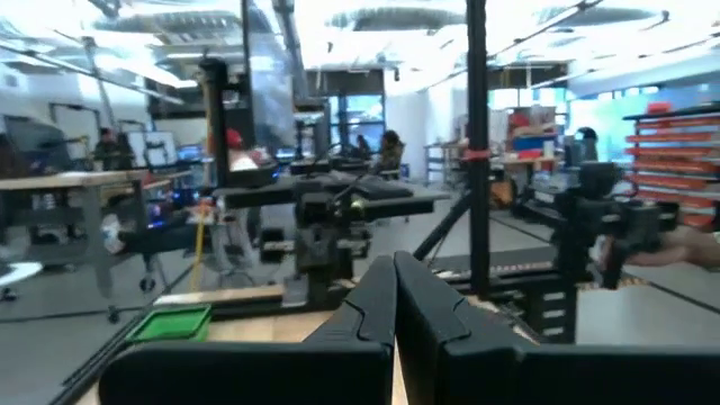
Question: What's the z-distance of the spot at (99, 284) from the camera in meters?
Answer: 2.60 m

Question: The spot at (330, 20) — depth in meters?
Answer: 4.67 m

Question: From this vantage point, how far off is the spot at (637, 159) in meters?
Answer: 3.55 m

